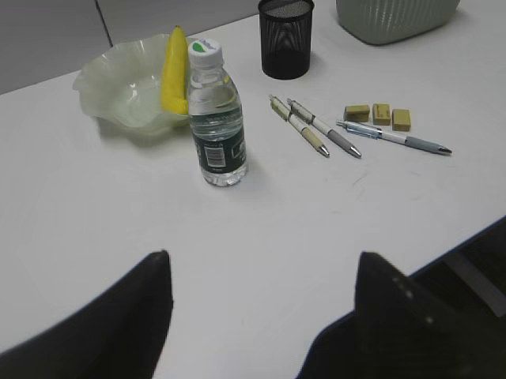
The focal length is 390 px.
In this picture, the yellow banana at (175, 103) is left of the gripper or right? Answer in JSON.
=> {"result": "left"}
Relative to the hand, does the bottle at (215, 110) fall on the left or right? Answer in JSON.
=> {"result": "left"}
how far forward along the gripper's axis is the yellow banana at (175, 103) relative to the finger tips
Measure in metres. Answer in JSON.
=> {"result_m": 0.421}
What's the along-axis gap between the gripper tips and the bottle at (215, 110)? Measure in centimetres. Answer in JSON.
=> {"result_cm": 28.9}
